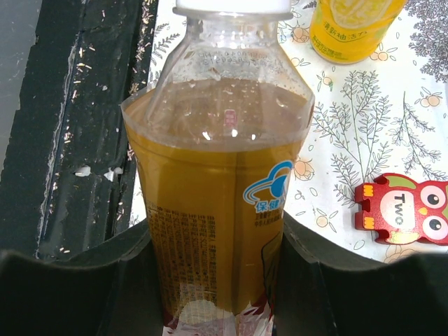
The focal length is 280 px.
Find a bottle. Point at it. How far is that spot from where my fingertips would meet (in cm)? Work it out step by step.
Where the fingertips would meet: pixel (221, 206), depth ≈ 14.9 cm
Bottle: pixel (217, 136), depth ≈ 6.5 cm
Ahead = object depth - fingertip depth = 6.5 - 14.9 = -8.4 cm
Right of the fingertips ≈ 0.0 cm
Down from the fingertips ≈ -2.7 cm
Straight-line distance = sqrt(ahead^2 + right^2 + down^2) = sqrt((-8.4)^2 + 0.0^2 + (-2.7)^2) = 8.8 cm
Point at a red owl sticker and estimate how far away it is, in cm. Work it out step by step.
Pixel: (404, 210)
Opposite edges: (401, 244), (402, 175)
Size in pixels = sqrt((402 - 401)^2 + (244 - 175)^2) = 69 px
True size ≈ 5.2 cm
Depth = focal length * true size / size in pixels = 280 * 5.2 / 69 = 21.1 cm
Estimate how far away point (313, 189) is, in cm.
23.6
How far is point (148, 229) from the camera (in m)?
0.101
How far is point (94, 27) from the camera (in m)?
0.311
